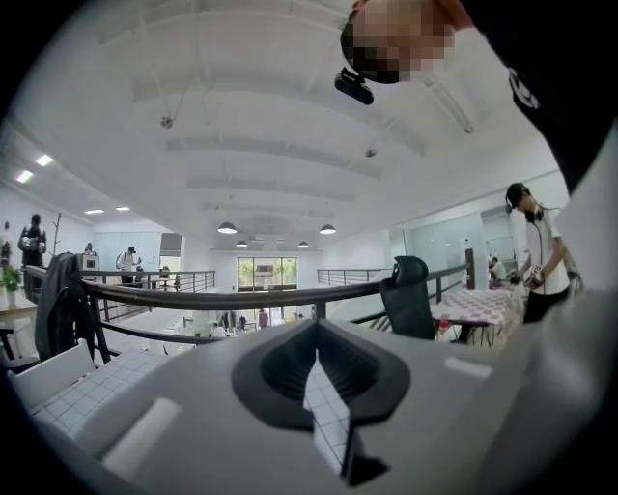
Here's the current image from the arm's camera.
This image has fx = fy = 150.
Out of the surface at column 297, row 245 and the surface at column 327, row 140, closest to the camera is the surface at column 327, row 140.
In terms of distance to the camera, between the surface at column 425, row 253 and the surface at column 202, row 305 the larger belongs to the surface at column 425, row 253.
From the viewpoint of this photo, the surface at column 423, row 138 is 2.07 m away.
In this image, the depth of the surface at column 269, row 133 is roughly 2.26 m.
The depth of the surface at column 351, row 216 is 5.02 m.
